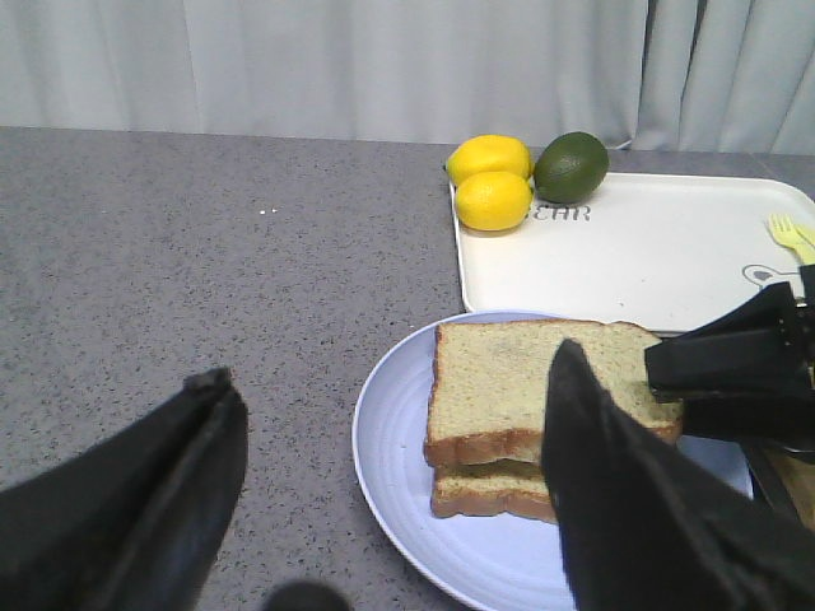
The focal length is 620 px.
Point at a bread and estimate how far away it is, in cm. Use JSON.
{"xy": [499, 486], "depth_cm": 34.0}
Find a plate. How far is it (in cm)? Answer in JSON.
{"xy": [497, 563], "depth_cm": 32.7}
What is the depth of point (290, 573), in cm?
32.2
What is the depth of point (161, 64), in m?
0.701
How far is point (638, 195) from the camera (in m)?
0.672
